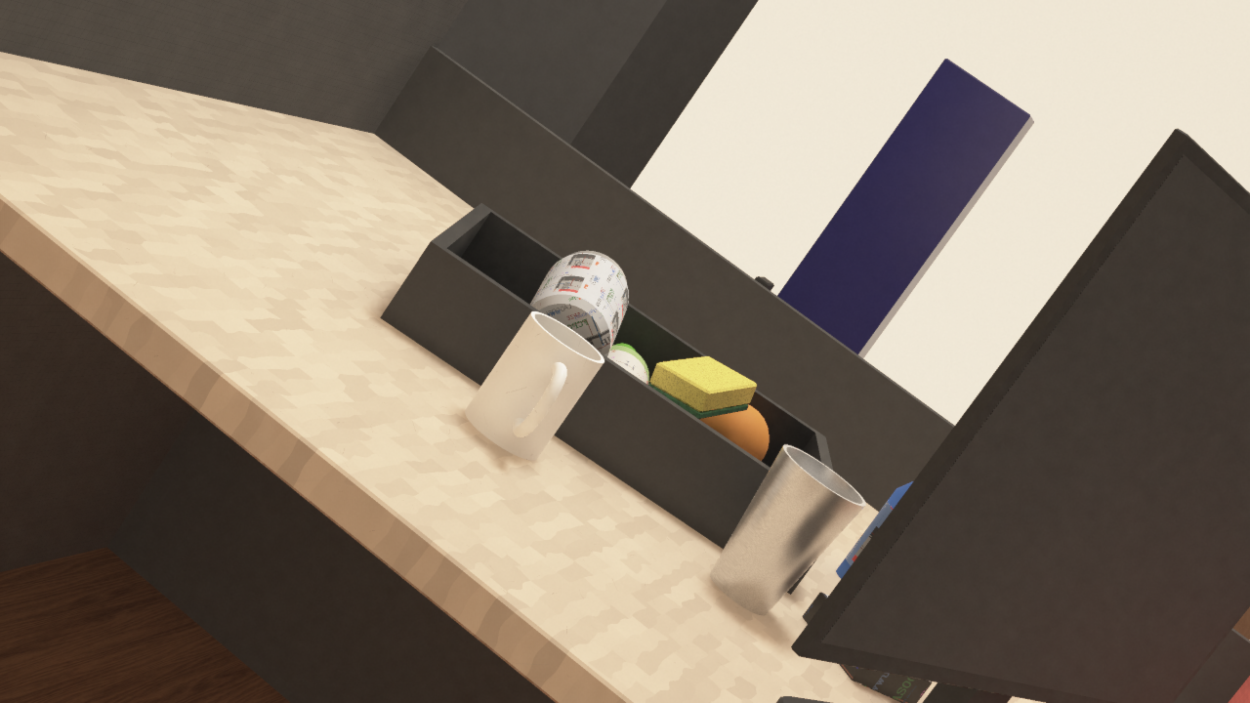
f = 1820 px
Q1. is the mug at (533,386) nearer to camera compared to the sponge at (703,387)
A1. Yes.

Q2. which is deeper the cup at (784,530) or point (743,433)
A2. point (743,433)

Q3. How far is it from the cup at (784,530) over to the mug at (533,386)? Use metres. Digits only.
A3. 0.21

